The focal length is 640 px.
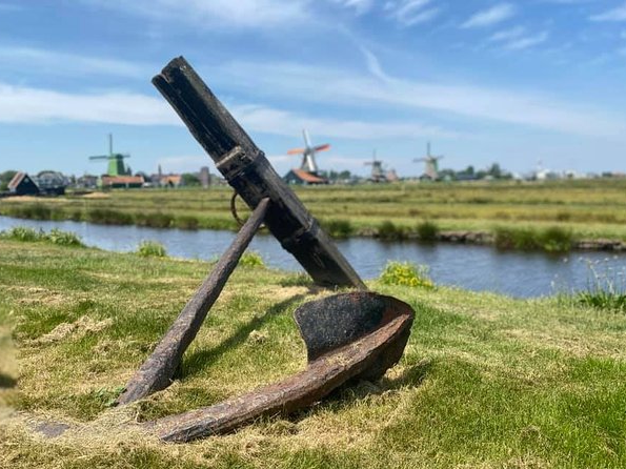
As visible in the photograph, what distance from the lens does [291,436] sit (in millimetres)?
4502

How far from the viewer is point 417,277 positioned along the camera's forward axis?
15051 mm

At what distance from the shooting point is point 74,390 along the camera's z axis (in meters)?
5.10

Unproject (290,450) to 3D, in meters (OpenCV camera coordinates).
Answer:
(-0.15, 1.46, 4.29)

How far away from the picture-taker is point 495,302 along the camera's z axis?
36.3 feet

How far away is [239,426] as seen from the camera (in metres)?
4.43

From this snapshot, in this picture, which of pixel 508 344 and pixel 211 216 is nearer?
pixel 508 344

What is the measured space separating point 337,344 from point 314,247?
3613 mm

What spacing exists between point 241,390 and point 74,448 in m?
1.75

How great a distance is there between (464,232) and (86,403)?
120ft

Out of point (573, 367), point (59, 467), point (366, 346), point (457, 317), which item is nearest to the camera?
point (59, 467)

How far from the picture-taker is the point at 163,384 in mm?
5195

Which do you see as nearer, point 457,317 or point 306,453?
point 306,453

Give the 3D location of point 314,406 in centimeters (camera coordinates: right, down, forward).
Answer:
(1, 137, 506)

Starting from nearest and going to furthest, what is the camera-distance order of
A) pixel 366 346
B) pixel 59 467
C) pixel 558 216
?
pixel 59 467 < pixel 366 346 < pixel 558 216

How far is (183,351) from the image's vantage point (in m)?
5.59

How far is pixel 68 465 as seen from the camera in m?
3.73

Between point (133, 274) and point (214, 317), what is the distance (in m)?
3.54

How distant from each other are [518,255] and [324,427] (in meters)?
29.8

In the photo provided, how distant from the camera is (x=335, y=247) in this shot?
8764mm

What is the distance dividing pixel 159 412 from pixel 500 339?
4.33 metres

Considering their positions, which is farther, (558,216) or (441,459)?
(558,216)

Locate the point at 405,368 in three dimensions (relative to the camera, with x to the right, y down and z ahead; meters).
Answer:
(0.86, 1.25, 5.94)
